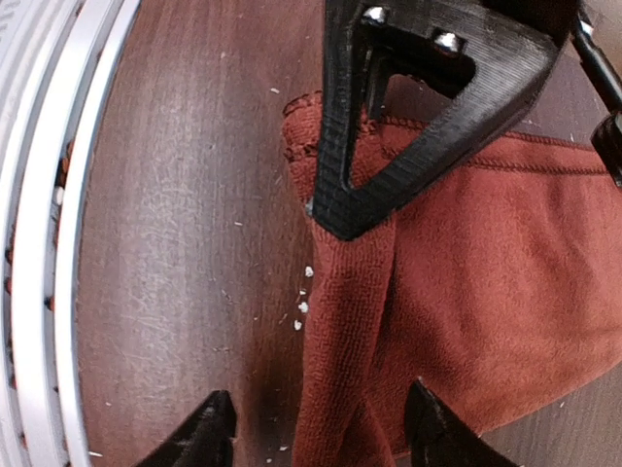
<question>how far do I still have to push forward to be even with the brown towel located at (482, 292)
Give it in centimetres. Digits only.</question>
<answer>5.8</answer>
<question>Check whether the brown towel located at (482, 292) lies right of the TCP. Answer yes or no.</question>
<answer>yes</answer>
